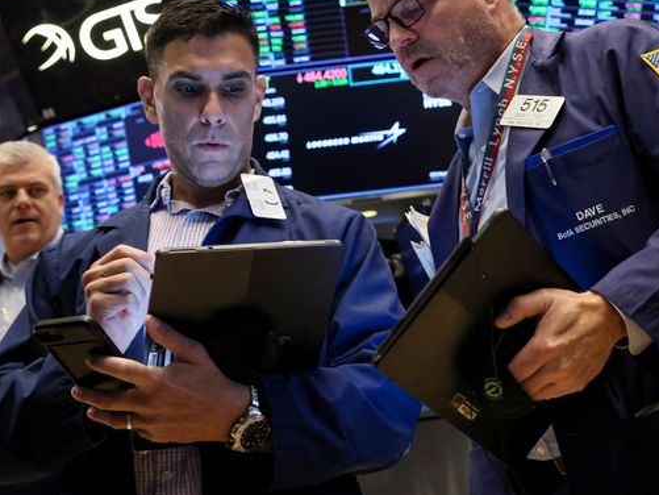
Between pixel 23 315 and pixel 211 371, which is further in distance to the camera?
pixel 23 315

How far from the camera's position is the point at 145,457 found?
169 cm

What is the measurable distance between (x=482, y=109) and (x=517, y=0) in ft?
8.80

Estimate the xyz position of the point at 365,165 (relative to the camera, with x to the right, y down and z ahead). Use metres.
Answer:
(0.17, -0.38, 4.10)

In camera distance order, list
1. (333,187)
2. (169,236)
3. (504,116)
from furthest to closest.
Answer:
(333,187) → (169,236) → (504,116)

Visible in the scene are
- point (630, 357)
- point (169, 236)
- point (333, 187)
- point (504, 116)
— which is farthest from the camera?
point (333, 187)

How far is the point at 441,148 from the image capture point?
161 inches

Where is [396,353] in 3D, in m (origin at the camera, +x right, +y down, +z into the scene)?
(0.10, 0.16, 1.31)

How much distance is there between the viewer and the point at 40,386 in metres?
1.65

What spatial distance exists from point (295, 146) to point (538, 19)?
1.37 m

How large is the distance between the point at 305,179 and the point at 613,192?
2.73 metres

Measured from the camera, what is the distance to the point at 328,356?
5.64ft

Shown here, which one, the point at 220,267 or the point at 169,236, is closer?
the point at 220,267

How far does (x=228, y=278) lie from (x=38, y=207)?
2.38 meters

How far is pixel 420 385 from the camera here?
4.48 feet

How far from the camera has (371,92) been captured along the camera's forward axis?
161 inches

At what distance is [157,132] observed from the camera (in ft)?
14.2

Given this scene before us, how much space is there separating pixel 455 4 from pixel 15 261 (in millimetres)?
2340

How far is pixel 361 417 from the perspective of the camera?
1.58 m

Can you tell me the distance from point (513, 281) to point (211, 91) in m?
0.91

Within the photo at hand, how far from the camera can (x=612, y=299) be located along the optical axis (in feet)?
4.14

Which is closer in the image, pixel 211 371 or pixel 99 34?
pixel 211 371

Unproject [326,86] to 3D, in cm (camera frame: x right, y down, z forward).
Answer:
(-1, -75, 412)
